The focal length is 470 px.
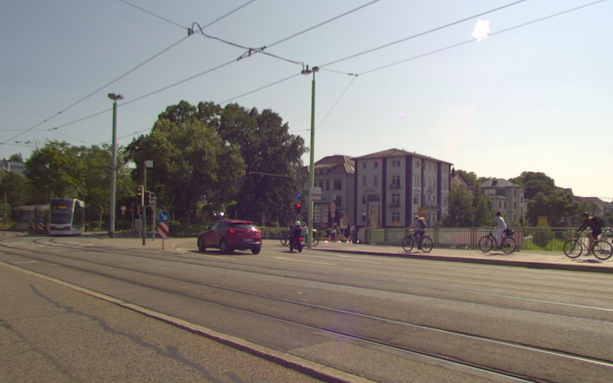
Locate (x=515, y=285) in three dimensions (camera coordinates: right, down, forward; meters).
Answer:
(4.88, 2.12, 10.45)

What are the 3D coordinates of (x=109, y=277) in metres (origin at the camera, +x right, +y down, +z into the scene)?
(-4.76, 2.04, 11.74)

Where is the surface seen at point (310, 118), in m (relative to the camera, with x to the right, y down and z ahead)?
(0.27, -4.32, 28.65)

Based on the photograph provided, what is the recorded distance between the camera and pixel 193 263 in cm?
1518

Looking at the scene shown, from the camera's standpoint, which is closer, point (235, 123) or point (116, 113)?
point (116, 113)

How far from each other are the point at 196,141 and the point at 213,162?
9.05 m

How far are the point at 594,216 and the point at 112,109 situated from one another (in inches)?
1615

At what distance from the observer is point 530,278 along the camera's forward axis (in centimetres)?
1163

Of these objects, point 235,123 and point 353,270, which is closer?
point 353,270

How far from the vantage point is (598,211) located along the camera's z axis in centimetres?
1600

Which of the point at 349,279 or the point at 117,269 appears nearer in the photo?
the point at 349,279

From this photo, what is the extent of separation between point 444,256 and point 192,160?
4026 cm

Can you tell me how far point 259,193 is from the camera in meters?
79.6

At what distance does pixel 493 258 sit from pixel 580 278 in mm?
4612

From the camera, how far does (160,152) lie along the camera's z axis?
52.3 metres

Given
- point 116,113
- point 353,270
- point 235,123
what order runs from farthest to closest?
point 235,123 → point 116,113 → point 353,270

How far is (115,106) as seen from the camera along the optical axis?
147ft

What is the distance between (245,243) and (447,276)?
10.6 metres

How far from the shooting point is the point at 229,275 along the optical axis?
11.6 metres

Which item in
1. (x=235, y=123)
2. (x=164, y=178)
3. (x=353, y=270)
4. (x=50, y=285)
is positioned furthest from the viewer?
(x=235, y=123)

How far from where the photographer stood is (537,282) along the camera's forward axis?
34.7 ft

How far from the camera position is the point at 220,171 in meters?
56.2

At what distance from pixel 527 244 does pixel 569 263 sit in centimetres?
392
